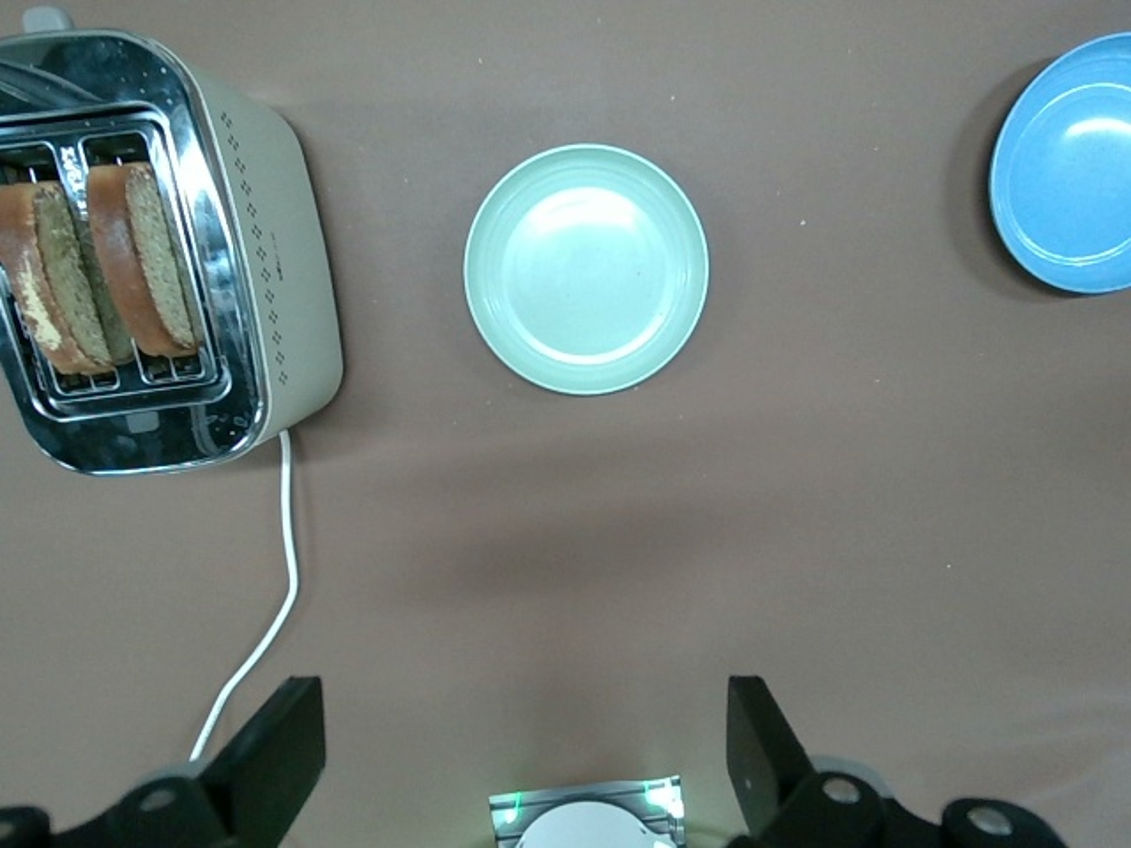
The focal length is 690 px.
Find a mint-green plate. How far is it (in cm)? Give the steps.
Position in the image: (587, 246)
Edge pixels: (586, 145), (586, 393)
Apparent span = 393 - 145 = 248 px
True span: about 19.8 cm
Distance from the camera = focal length * true span / apparent span = 690 * 19.8 / 248 = 55.1 cm
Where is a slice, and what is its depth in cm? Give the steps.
Position in the image: (135, 251)
Edge pixels: (111, 165), (165, 356)
Apparent span = sqrt((165 - 111)^2 + (356 - 165)^2) = 198 px
True span: about 10.2 cm
Distance from the camera = focal length * true span / apparent span = 690 * 10.2 / 198 = 35.5 cm
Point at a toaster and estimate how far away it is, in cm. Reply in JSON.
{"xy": [92, 98], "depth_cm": 37.2}
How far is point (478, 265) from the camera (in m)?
0.558
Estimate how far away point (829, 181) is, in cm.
56.9
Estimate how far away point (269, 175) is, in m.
0.462
